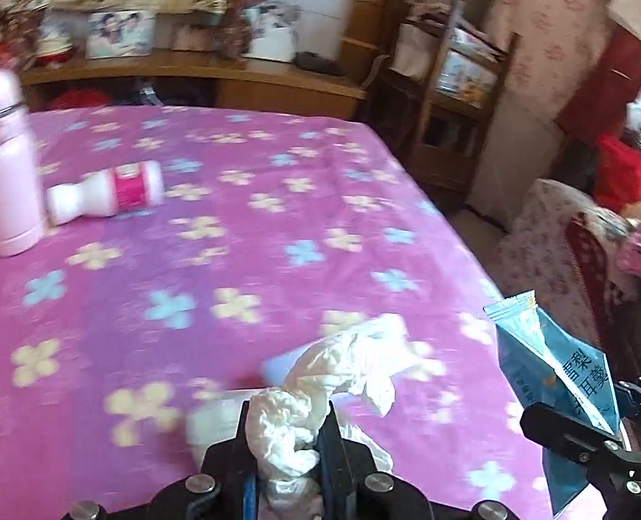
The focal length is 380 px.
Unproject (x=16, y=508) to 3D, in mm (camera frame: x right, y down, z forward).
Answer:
(-168, 131, 119)

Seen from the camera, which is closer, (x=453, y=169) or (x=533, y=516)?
(x=533, y=516)

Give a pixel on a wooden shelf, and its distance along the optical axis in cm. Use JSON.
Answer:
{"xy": [191, 69], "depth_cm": 115.2}

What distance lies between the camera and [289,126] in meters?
0.65

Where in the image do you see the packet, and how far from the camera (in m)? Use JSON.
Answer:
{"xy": [557, 380], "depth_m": 0.143}

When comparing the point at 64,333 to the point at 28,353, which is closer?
the point at 28,353

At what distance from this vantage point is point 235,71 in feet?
3.96

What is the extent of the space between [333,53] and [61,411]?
1.74 m

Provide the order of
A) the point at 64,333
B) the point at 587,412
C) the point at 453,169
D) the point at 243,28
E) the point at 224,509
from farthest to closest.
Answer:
the point at 453,169, the point at 243,28, the point at 64,333, the point at 587,412, the point at 224,509

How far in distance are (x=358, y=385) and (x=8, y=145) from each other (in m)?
0.30

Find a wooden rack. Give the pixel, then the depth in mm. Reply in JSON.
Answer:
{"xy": [453, 100], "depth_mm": 1348}

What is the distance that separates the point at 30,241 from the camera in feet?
0.87

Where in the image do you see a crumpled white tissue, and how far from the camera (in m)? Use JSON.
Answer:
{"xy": [319, 386], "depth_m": 0.099}

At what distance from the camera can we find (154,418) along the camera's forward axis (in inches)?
7.72

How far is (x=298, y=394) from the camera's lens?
3.81 inches

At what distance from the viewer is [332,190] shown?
0.49m

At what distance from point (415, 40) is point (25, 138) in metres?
1.50

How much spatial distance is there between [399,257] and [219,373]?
244 mm

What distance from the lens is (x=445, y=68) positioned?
49.54 inches

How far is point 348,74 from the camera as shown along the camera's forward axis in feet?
5.28

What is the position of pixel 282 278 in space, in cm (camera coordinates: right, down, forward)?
(-3.3, 1.6, 32.7)
